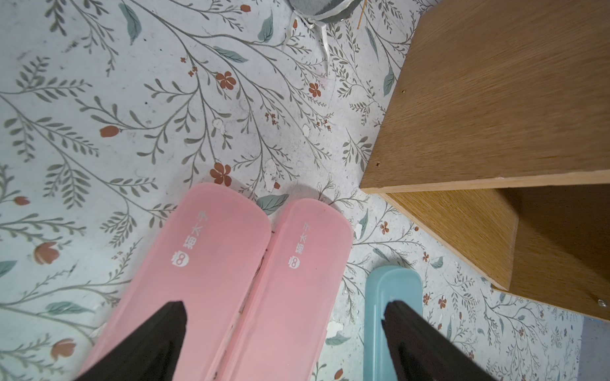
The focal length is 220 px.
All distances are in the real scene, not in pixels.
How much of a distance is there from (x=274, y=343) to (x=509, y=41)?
0.955 feet

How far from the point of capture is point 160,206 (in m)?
0.156

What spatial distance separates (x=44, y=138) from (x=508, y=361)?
61.8 cm

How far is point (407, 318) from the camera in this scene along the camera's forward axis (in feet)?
0.279

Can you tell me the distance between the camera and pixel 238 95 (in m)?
0.187

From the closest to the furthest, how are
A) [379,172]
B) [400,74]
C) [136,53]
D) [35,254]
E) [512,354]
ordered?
[35,254]
[136,53]
[379,172]
[400,74]
[512,354]

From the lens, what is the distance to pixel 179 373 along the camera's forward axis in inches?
5.75

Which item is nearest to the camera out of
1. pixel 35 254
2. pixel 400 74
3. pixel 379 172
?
pixel 35 254

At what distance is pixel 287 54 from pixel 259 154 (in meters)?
0.097

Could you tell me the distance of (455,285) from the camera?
32.0 centimetres

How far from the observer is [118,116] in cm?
14.5

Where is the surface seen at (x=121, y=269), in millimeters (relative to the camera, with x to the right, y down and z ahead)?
(-125, 51, 144)

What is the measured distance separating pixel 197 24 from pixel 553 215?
51.2 cm

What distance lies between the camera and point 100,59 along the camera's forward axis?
141 mm

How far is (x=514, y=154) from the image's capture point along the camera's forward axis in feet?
0.471

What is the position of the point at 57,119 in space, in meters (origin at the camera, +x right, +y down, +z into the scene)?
(-0.157, -0.043, 0.130)

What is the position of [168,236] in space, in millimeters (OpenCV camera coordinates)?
(-91, 29, 143)

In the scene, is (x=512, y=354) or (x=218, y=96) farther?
(x=512, y=354)

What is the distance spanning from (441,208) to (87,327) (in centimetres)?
34.5

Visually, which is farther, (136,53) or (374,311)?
(374,311)

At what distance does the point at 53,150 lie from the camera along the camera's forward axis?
12.8cm

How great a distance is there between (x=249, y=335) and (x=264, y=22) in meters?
0.254

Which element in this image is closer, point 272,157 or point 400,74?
point 272,157
